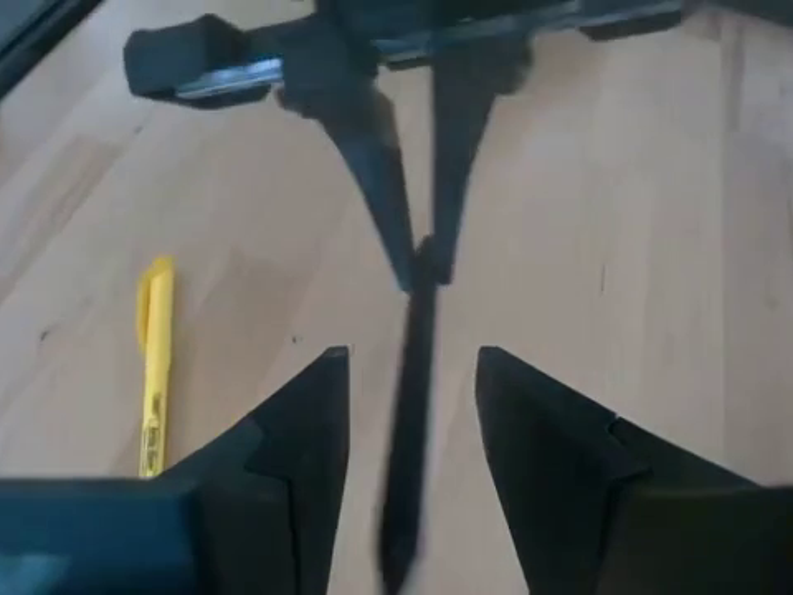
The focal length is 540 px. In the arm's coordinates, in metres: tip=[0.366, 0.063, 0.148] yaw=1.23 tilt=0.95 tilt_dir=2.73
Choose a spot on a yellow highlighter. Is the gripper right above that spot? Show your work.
Yellow highlighter: pixel (156, 281)
Going straight down, the gripper lands at: (349, 531)
Offset right in the image ≈ -0.104 m
Offset up in the image ≈ 0.114 m
Image right, in the arm's axes = (cos(yaw), sin(yaw)) = (cos(1.23), sin(1.23)) = (0.334, 0.942)
Image up, in the arm's axes = (-sin(yaw), cos(yaw)) = (-0.942, 0.334)
Move = offset right · image right + offset up · image up = -0.104 · (0.334, 0.942) + 0.114 · (-0.942, 0.334) = (-0.142, -0.060) m
Goal = tip + move = (0.366, 0.063) + (-0.142, -0.060) = (0.224, 0.003) m
Length of the move = √((-0.142)² + (-0.060)²) = 0.154 m
Lined up (within 0.02 m)? 0.154 ≥ 0.02, so no
